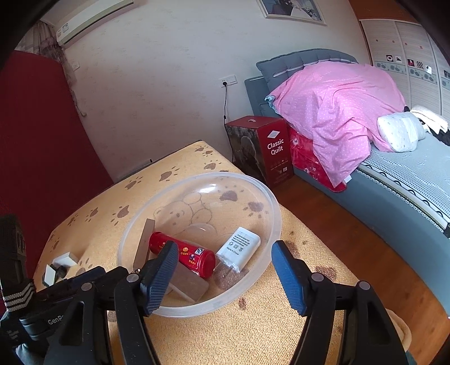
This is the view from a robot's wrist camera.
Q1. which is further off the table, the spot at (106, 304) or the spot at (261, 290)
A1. spot at (106, 304)

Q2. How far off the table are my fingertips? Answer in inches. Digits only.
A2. 2.6

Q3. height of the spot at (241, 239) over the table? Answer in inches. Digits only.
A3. 0.9

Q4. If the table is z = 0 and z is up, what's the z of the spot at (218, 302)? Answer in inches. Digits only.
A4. 1.3

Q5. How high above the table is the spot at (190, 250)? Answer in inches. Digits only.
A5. 1.4

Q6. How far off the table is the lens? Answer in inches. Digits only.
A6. 6.8

